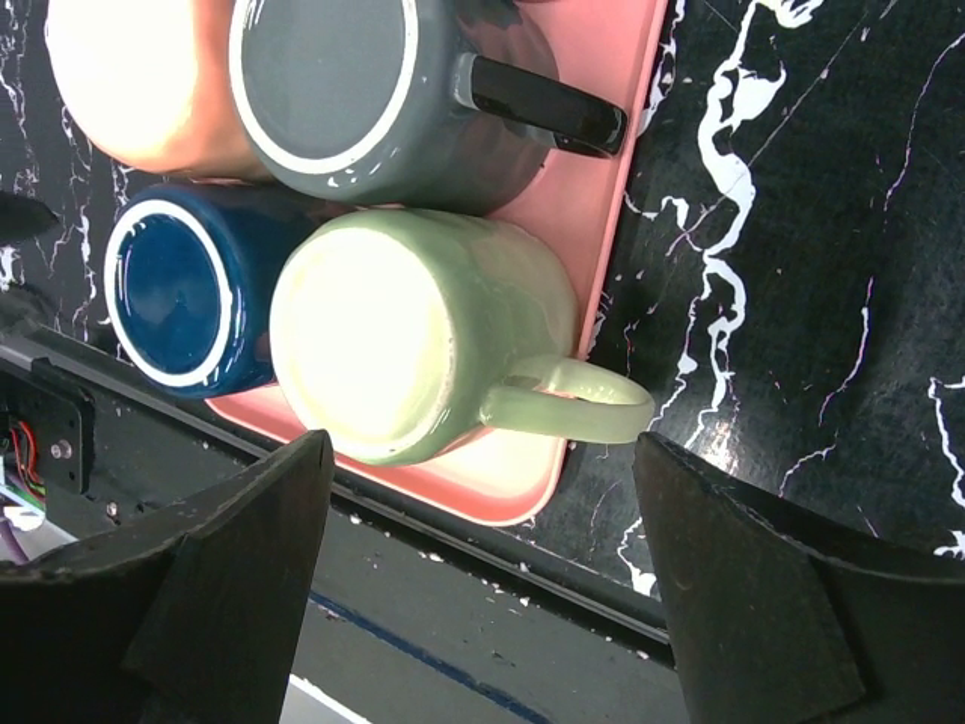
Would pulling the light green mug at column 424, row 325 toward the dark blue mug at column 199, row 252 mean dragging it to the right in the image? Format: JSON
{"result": "no"}
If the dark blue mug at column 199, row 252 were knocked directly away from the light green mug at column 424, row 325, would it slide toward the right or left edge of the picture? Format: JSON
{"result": "left"}
